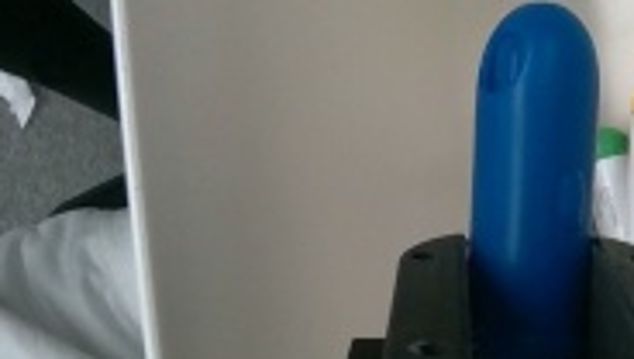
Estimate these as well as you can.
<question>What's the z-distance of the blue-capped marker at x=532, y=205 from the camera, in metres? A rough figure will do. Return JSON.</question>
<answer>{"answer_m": 0.10}</answer>
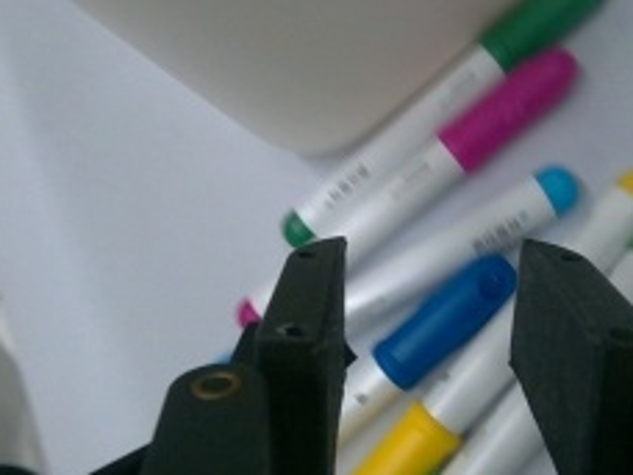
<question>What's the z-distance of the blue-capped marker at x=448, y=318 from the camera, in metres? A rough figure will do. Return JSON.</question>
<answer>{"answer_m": 0.17}</answer>
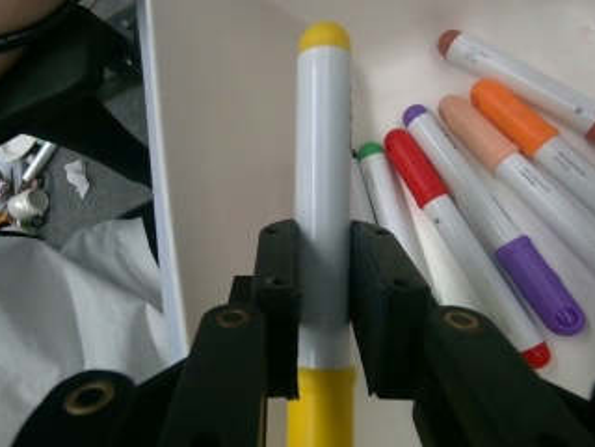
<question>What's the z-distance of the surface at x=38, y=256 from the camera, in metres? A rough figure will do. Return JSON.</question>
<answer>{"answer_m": 0.37}</answer>
